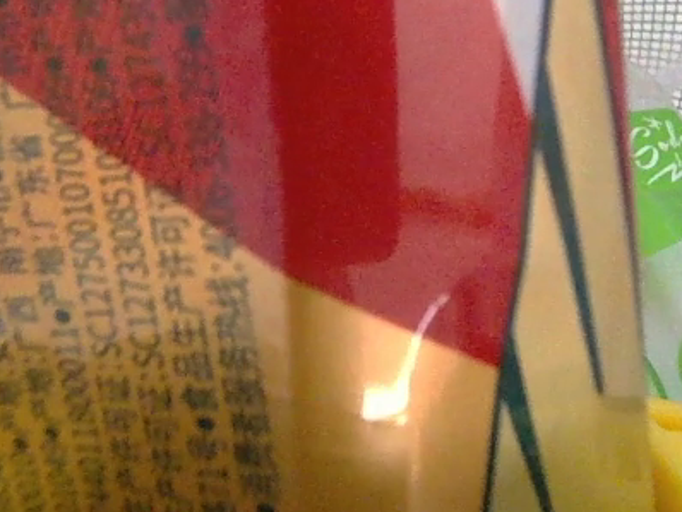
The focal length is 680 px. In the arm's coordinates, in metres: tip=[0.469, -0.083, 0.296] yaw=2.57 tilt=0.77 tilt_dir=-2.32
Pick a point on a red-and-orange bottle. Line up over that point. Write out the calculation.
Red-and-orange bottle: at (209, 185)
Going straight down, the gripper lands at: (324, 424)
Error right in the image ≈ -0.016 m
Error up in the image ≈ 0.019 m
Image right, in the arm's axes = (cos(yaw), sin(yaw)) = (cos(2.57), sin(2.57)) = (-0.841, 0.541)
Image up, in the arm's axes = (-sin(yaw), cos(yaw)) = (-0.541, -0.841)
Move = error right × image right + error up × image up = -0.016 × (-0.841, 0.541) + 0.019 × (-0.541, -0.841) = (0.003, -0.025) m
Target = tip + move = (0.469, -0.083) + (0.003, -0.025) = (0.472, -0.108) m
Distance to move = √(0.003² + (-0.025)²) = 0.025 m
Lined up before the move (within 0.02 m)? 0.025 ≥ 0.02, so no
